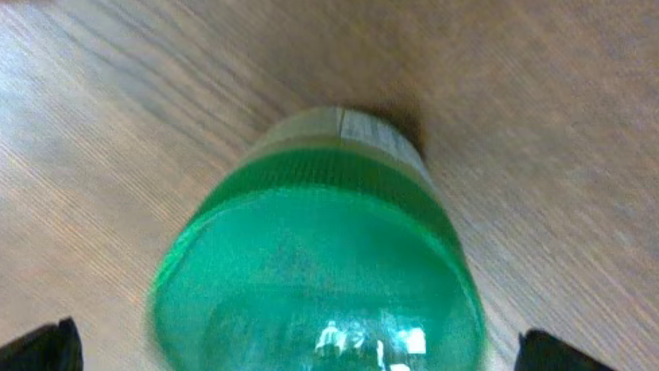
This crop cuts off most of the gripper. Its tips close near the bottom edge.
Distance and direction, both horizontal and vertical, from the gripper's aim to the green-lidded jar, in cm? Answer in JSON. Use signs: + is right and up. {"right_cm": 1, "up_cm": 3}
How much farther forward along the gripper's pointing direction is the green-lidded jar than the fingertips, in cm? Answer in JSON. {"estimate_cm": 1}
